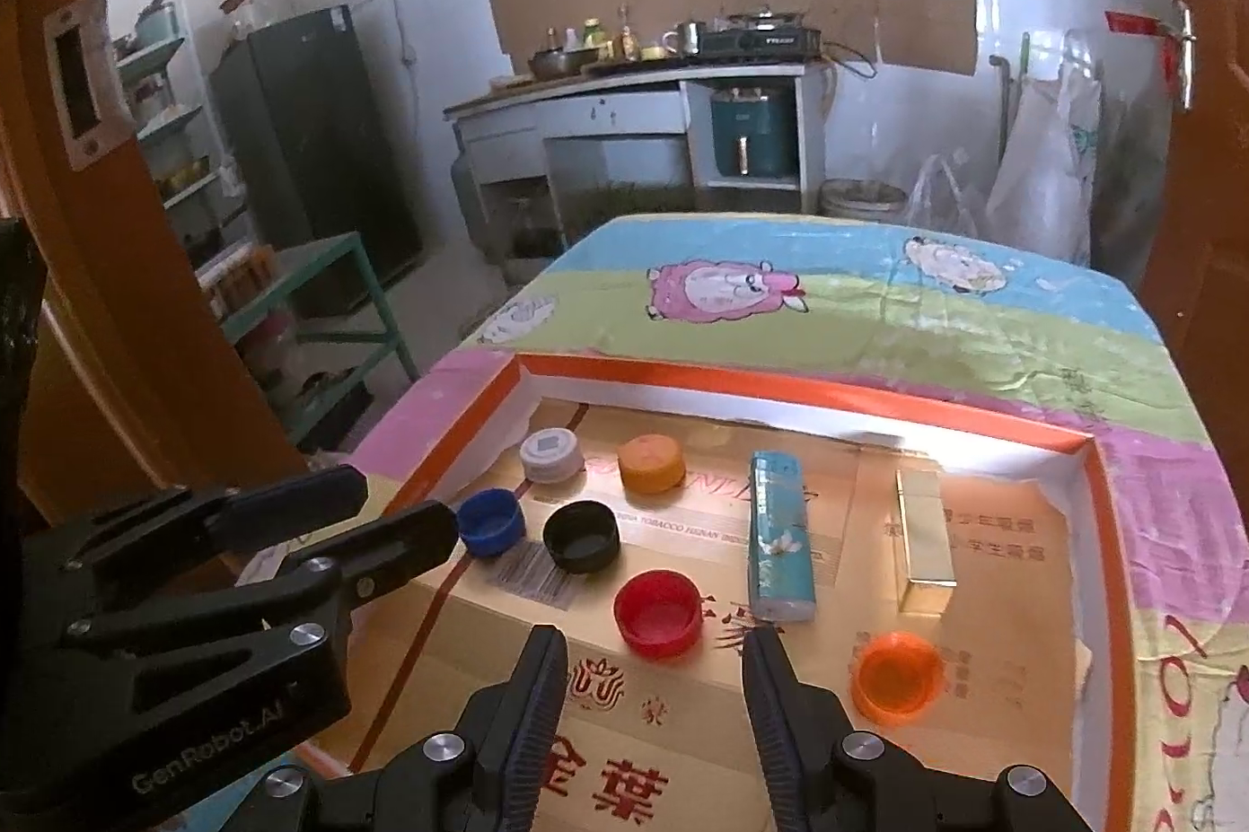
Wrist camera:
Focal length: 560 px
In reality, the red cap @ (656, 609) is 3.1 cm wide.
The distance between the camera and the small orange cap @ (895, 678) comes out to 16.2 cm.
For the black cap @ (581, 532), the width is 3.1 cm.
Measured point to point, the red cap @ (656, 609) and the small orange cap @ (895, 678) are 8.7 cm apart.
